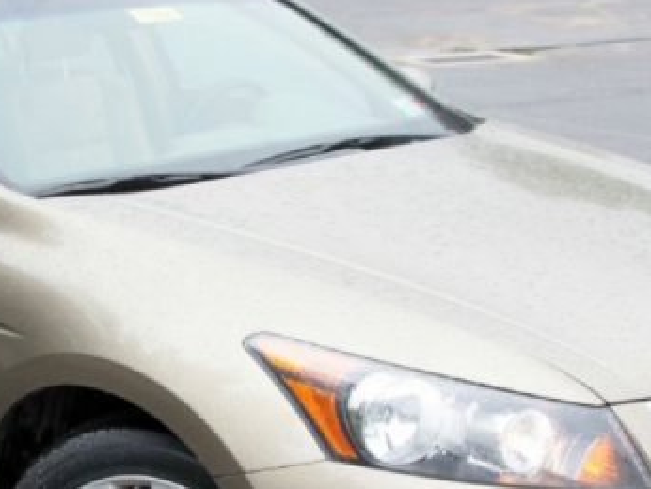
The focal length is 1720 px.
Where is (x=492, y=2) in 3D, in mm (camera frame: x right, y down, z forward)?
(1985, -2893, 21143)

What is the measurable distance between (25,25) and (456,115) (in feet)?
4.14

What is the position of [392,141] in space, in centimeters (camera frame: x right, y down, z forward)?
(17, -26, 448)

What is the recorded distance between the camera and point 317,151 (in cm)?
430

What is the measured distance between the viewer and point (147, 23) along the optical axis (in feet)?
14.9

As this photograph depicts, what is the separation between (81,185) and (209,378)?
2.69 feet

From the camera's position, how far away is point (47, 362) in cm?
352

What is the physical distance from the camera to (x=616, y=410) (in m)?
3.15

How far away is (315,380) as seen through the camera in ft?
10.5

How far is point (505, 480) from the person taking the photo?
3.08 meters

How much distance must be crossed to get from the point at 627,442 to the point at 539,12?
56.4 ft

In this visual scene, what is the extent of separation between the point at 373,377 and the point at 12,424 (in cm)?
94

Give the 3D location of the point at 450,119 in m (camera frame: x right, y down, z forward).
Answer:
(0.34, -0.34, 4.83)

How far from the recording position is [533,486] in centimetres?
308

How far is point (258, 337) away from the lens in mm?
3281

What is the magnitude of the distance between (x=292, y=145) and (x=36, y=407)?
3.38ft

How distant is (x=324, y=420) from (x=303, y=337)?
182 millimetres

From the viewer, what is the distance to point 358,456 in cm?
312
